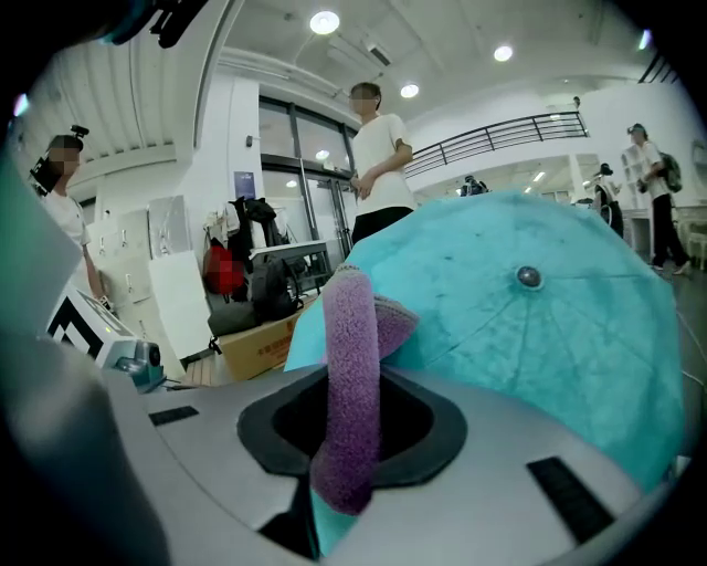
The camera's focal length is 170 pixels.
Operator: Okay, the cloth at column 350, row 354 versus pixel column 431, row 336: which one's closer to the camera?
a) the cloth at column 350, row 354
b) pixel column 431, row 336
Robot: a
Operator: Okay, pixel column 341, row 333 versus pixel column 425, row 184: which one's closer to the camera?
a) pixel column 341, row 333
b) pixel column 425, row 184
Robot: a
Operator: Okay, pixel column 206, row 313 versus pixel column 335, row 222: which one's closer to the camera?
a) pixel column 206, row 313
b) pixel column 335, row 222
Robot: a
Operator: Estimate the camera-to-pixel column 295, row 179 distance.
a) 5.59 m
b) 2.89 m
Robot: b
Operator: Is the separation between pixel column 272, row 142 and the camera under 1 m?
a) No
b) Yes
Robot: a
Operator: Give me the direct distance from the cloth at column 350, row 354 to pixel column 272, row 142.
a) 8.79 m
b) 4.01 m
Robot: b
